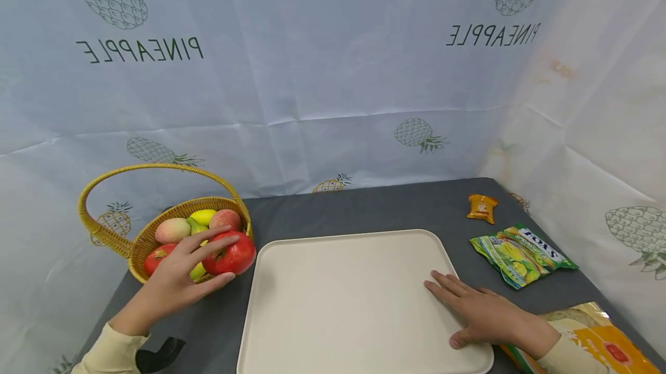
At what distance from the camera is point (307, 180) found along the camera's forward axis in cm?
69.3

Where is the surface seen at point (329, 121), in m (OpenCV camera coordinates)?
(-0.009, -0.168, 0.556)

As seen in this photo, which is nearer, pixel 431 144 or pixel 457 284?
pixel 457 284

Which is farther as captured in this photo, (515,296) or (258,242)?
(258,242)

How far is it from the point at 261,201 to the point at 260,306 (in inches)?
13.27

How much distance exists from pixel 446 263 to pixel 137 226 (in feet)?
2.716

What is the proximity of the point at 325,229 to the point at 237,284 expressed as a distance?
0.789ft

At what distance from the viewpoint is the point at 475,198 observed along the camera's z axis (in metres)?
0.666

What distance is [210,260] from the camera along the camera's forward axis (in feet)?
1.241

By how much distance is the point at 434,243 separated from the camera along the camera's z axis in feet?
1.842

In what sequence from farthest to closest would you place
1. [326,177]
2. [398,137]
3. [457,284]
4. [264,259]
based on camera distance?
1. [326,177]
2. [398,137]
3. [264,259]
4. [457,284]

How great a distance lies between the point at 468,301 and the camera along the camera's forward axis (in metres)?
0.398

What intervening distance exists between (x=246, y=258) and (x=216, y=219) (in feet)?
0.747

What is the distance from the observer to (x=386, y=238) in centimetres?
57.4

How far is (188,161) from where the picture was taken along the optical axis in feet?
1.920

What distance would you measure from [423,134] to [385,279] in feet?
1.306

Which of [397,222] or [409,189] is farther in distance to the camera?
[409,189]

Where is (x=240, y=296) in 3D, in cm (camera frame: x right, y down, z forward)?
(-18.6, 24.5, 48.1)

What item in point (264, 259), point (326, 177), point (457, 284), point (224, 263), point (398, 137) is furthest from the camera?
point (326, 177)

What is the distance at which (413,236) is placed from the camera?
1.895 feet

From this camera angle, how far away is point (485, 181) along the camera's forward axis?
74.3cm

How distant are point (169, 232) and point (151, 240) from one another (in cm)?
5.3

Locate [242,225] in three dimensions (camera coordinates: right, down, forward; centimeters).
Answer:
(-23.7, 11.2, 62.4)
